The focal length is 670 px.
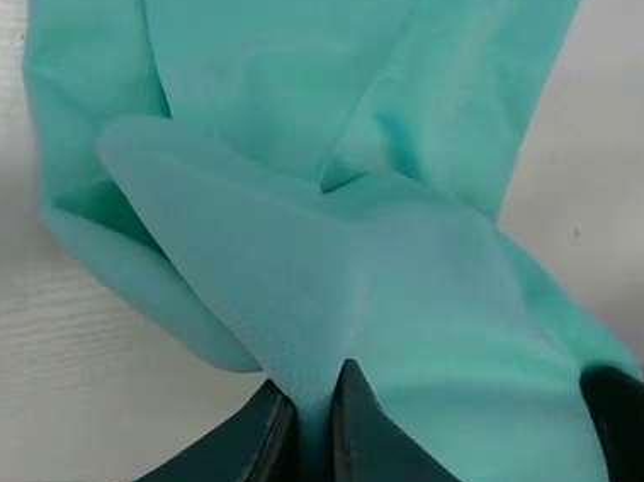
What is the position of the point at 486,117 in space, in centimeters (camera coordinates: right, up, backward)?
(8.2, 6.1, -33.6)

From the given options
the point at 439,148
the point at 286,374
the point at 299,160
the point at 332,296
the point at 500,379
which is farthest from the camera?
the point at 439,148

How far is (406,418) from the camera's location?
0.20 m

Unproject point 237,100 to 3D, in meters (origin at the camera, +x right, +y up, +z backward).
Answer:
(-0.033, 0.055, -0.271)

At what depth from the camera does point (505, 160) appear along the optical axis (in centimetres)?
34.4

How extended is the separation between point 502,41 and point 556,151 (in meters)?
0.07

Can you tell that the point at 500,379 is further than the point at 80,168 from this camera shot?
No

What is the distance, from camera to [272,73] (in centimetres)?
27.6

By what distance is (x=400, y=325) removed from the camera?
205 mm

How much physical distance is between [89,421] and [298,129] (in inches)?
5.89

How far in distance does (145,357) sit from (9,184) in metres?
0.09

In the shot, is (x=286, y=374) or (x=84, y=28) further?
(x=84, y=28)

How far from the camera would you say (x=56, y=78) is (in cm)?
24.8

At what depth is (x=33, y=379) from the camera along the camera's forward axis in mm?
263

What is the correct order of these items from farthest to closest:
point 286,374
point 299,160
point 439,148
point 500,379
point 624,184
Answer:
point 624,184 → point 439,148 → point 299,160 → point 500,379 → point 286,374

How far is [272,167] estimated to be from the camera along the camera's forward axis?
28.3 centimetres

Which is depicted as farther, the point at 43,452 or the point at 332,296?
the point at 43,452

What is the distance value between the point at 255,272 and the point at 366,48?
0.16m

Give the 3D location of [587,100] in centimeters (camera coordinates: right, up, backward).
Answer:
(14.4, 7.6, -36.4)

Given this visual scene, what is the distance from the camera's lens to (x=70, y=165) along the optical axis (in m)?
0.25

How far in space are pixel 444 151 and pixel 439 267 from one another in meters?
0.10

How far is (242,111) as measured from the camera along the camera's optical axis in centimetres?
27.3

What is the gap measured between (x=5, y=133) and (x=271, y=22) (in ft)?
0.35
